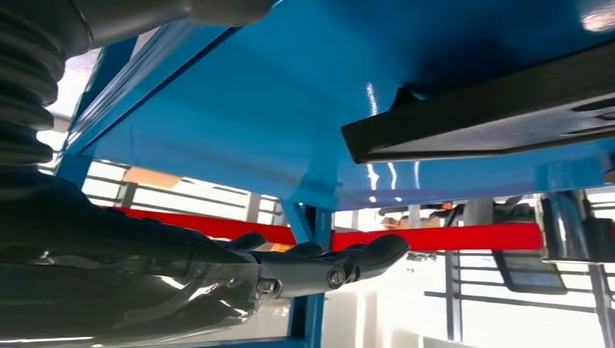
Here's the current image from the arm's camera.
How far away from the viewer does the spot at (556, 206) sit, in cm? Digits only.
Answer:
49.9
